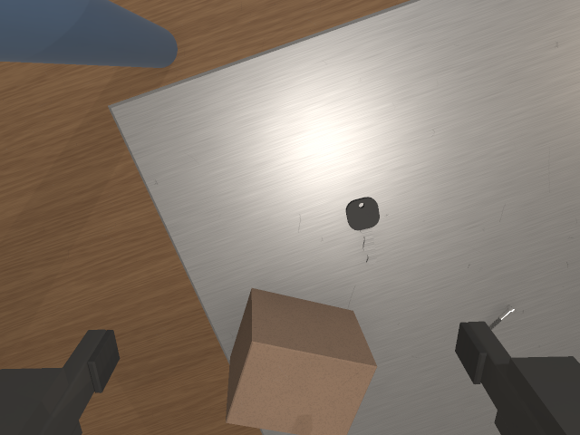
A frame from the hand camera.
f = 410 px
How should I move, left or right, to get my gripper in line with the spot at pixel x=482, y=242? right
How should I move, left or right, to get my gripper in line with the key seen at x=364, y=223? right
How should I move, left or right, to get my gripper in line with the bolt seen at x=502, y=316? right
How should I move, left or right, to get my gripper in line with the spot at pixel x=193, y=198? left
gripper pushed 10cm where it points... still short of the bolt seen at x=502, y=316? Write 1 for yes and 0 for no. 1
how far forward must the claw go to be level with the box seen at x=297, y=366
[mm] 94
